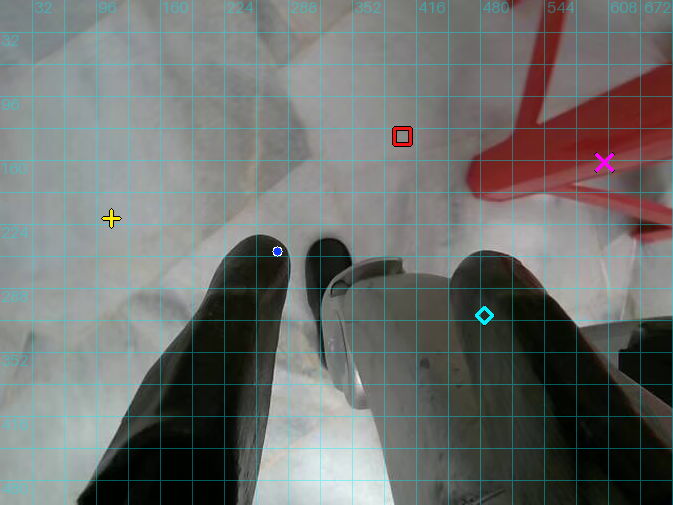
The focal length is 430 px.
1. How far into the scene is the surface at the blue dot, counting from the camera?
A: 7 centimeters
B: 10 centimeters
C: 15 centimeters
B
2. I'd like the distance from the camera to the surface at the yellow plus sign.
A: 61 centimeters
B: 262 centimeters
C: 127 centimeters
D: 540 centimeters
A
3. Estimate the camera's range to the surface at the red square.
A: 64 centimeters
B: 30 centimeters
A
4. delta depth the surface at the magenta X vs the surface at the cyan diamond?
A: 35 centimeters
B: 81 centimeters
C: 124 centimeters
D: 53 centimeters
A
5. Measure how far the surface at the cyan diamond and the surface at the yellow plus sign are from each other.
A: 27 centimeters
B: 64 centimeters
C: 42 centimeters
B
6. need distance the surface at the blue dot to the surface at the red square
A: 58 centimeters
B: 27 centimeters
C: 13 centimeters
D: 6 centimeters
A
